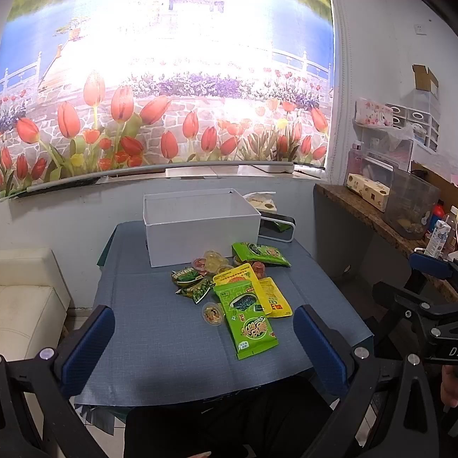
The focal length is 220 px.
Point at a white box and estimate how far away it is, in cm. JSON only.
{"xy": [189, 223], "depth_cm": 49.2}
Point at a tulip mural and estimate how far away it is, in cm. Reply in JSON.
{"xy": [181, 109], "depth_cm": 63.3}
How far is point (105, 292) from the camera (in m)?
0.447
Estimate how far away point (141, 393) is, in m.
0.268
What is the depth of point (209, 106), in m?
0.650
